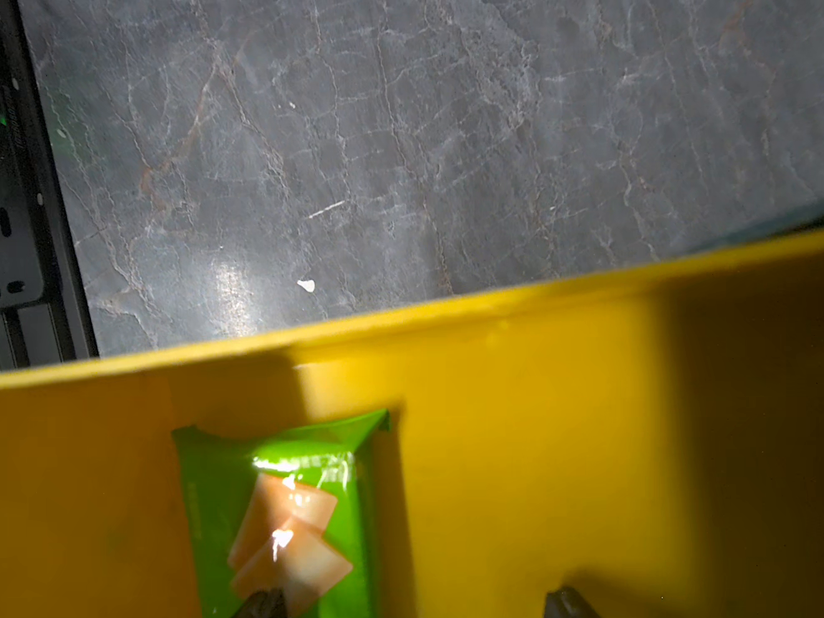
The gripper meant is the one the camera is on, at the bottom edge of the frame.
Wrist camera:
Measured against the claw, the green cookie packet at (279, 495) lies left.
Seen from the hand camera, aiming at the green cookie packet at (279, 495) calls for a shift up.
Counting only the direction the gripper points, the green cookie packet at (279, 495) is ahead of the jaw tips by 1.0 cm.
